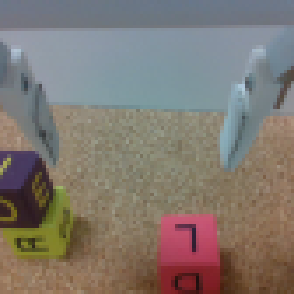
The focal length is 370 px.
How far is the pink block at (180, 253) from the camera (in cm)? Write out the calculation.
Actual size ≈ 3.2 cm
Opposite edges: (159, 253), (218, 253)
Size in pixels = 218 - 159 = 59 px
Distance from the camera = focal length × actual size / size in pixels = 370 × 3.2 / 59 = 20.1 cm
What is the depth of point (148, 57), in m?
0.369
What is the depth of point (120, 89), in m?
0.381
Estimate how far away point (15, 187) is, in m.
0.205
